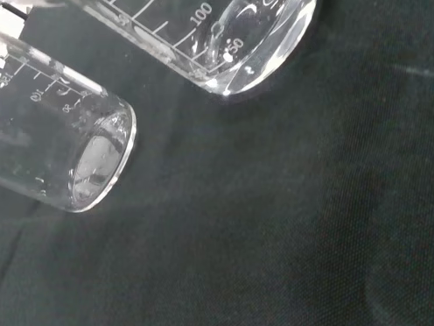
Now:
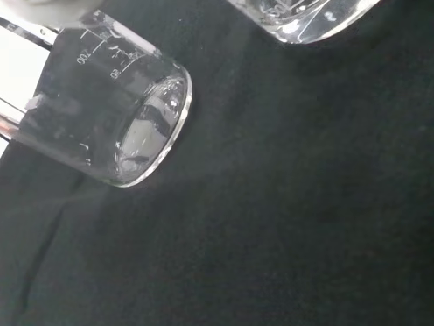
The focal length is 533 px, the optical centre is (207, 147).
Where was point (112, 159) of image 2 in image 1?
[66, 187]
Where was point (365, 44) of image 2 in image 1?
[269, 101]
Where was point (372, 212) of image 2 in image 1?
[267, 242]
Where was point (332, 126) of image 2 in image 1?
[244, 169]
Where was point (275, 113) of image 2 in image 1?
[202, 153]
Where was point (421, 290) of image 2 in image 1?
[296, 303]
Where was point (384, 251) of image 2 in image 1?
[274, 273]
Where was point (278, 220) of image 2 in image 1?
[202, 246]
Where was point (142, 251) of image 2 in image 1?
[93, 270]
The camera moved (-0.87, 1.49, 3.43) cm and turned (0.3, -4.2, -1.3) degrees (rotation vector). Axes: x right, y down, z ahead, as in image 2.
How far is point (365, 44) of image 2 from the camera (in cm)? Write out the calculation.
In image 1: (269, 101)
Lens distortion: small
With the camera's turn undone = (269, 101) rotated by (-0.3, 4.2, 1.3) degrees = (310, 105)
Disparity in y = 105 - 44 = 61 px
Pixels from centre = 105 - 147 = -42 px
Depth = (focal length * move down - pixels from centre * move ahead) / disparity = (533 * 1.49 - (-42) * 3.43) / 61 = (794.17 - (-144.06)) / 61 = 938.23 / 61 = 15.4 cm
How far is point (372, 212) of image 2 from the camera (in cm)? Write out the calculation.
In image 1: (267, 242)
Lens distortion: small
With the camera's turn undone = (267, 242) rotated by (-0.3, 4.2, 1.3) degrees = (305, 248)
Disparity in x = 305 - 372 = -67 px
Pixels from centre = 305 - 207 = 98 px
Depth = (focal length * move right - pixels from centre * move ahead) / disparity = (533 * (-0.87) - 98 * 3.43) / (-67) = (-463.71 - 336.14) / (-67) = -799.85 / (-67) = 11.9 cm
